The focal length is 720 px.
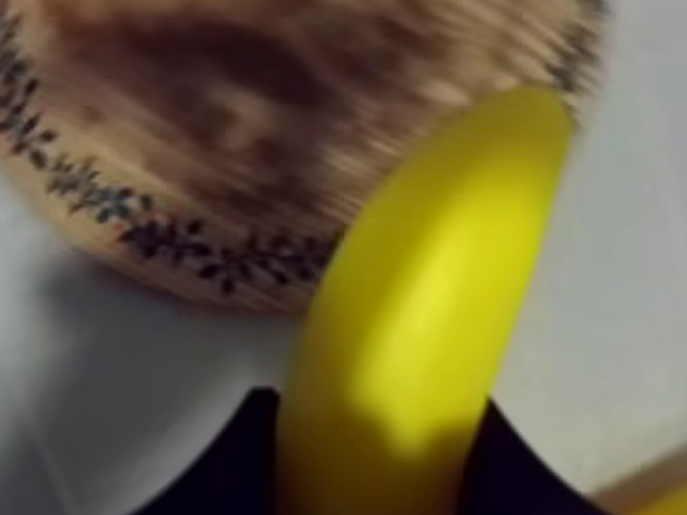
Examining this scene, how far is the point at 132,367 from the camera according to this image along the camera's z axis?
29.6 cm

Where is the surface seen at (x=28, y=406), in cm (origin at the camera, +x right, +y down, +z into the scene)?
(-13.7, 6.4, 28.6)

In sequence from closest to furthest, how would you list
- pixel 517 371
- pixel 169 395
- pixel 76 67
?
pixel 76 67, pixel 169 395, pixel 517 371

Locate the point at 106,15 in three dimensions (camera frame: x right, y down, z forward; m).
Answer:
(-0.100, -0.100, 0.278)

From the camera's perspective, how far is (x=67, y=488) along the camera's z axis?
293mm

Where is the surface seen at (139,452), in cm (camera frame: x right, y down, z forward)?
(-9.0, 8.5, 30.0)

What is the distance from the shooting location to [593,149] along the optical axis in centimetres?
33.8

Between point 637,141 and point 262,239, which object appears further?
point 637,141

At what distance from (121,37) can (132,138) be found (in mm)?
43

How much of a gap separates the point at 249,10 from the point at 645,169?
212 millimetres

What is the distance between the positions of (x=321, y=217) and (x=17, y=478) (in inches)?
7.06

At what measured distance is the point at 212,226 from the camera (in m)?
0.29

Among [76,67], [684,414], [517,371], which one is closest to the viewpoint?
[76,67]

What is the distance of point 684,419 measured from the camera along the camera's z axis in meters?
0.37

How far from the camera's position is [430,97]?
31.3 centimetres

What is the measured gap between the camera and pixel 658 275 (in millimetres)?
355

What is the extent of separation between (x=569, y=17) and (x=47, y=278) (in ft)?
0.87

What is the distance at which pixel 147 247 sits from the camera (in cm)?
28.4

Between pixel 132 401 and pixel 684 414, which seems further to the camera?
pixel 684 414

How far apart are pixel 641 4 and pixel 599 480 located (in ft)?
0.84

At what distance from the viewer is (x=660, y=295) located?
1.167 ft

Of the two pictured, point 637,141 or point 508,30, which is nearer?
point 508,30

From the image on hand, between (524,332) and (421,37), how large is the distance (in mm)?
147
